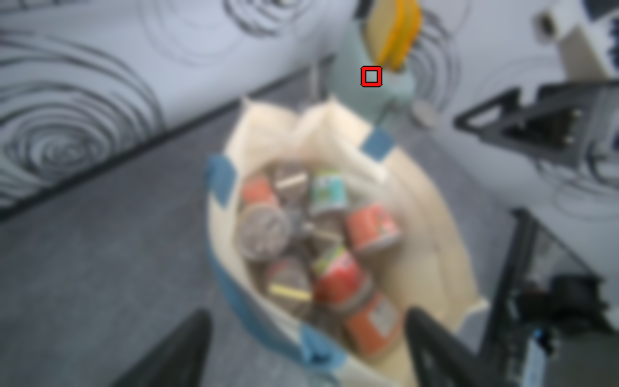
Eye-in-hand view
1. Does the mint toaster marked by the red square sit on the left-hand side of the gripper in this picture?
No
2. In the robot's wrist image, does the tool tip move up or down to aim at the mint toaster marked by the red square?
Up
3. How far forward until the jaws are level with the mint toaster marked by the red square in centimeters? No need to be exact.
41 cm
